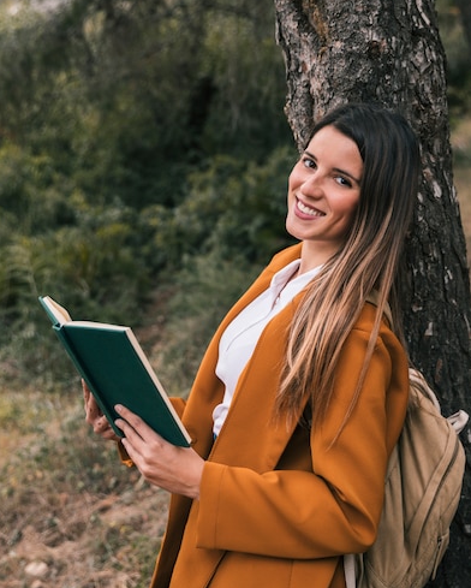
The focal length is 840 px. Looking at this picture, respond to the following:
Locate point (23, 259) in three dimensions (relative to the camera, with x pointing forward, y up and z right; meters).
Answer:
(7.74, 0.32, -1.95)

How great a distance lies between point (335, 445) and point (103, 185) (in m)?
9.00

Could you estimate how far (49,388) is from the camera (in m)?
6.39

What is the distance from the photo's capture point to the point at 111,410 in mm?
1894

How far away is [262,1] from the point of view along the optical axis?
757 centimetres

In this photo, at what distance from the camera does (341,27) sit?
2106 millimetres

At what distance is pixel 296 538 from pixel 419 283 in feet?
2.83

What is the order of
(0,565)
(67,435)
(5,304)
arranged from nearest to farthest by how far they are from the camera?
(0,565), (67,435), (5,304)

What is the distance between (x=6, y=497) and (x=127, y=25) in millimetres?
5666

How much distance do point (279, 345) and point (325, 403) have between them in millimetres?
181

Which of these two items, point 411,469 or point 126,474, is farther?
point 126,474

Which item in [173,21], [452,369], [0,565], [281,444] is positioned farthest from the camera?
[173,21]

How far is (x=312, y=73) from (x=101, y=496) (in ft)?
10.3

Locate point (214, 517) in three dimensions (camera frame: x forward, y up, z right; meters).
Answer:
(1.73, -0.46, -0.04)

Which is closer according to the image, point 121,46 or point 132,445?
point 132,445

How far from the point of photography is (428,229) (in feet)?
7.38

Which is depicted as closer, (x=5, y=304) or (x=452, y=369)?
(x=452, y=369)

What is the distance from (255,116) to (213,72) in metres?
1.27

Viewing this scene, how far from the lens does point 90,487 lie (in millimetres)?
4731

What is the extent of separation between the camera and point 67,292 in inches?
299

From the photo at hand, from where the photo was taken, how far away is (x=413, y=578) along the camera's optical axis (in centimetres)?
190

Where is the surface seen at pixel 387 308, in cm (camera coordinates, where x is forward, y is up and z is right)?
(186, -3, 34)

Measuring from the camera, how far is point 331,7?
211cm
